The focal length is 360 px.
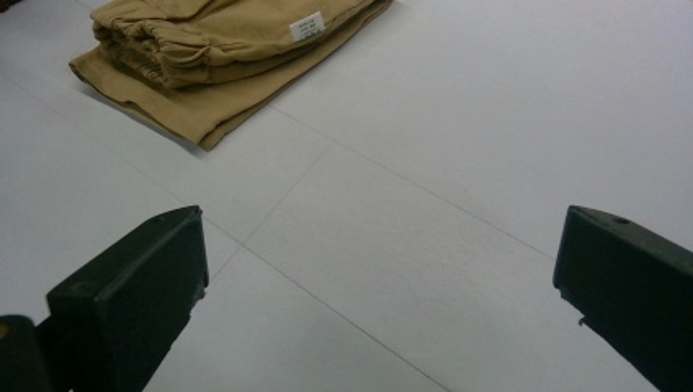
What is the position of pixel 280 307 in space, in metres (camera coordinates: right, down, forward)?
(-0.035, 0.061, 0.191)

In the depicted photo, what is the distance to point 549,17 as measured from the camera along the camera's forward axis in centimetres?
30.9

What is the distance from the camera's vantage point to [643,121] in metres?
0.251

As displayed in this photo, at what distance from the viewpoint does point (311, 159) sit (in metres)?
0.238

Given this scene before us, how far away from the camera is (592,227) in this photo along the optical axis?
0.252ft

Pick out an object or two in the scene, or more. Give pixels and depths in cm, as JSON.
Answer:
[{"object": "small white label", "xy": [306, 26], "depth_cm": 25.2}]

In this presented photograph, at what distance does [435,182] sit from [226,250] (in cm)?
13.5

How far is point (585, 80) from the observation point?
271 mm

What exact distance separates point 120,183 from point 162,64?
0.276ft

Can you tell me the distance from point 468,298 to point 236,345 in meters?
0.125

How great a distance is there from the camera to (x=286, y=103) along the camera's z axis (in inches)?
10.31

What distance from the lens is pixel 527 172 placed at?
231 millimetres

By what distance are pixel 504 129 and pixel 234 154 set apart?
0.187 metres

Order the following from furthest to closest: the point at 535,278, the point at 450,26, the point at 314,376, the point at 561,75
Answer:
the point at 450,26 → the point at 561,75 → the point at 535,278 → the point at 314,376

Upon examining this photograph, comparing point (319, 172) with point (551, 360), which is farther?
point (319, 172)

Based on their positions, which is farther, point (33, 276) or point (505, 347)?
point (33, 276)

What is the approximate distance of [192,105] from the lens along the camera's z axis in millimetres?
251

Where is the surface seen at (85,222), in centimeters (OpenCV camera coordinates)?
(-16.0, 1.7, 21.6)
